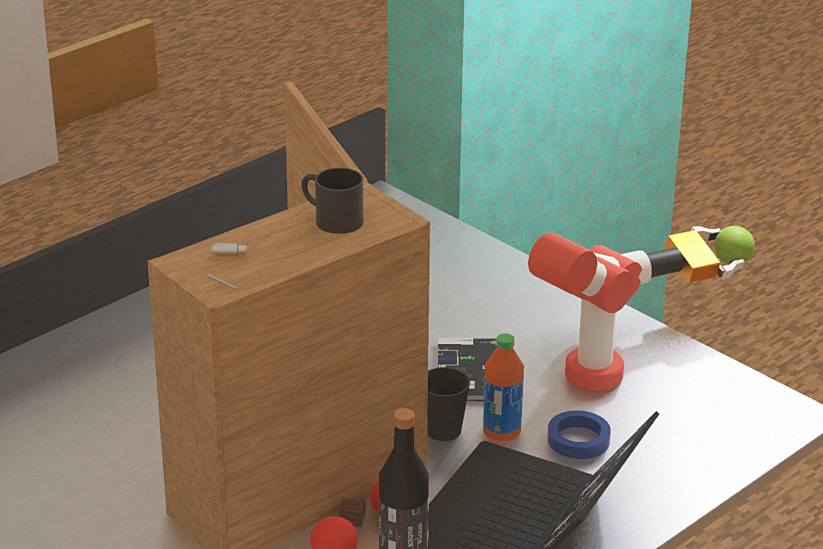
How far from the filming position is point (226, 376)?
2862mm

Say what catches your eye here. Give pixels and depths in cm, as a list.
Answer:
- block (352,511): 311.4 cm

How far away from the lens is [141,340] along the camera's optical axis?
3586 millimetres

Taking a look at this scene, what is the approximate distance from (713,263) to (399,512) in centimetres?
97.3

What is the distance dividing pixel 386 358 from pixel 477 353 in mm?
489

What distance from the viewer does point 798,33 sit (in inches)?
265.48

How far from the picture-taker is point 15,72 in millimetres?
5640

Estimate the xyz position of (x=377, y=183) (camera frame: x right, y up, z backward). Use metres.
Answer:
(-0.072, 0.193, -4.105)

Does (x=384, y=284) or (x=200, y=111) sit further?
(x=200, y=111)

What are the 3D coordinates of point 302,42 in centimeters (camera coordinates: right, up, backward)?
(-37.5, 79.6, -664.7)

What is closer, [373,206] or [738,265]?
[373,206]

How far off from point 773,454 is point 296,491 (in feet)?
2.736

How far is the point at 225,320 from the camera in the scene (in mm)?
2812

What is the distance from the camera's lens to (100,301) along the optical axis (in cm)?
367.1

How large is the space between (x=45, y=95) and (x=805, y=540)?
265.9 cm

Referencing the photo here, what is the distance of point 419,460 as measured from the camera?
2.917 m

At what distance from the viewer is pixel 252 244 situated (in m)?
2.946

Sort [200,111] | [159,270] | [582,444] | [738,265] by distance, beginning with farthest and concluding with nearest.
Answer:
[200,111] → [738,265] → [582,444] → [159,270]
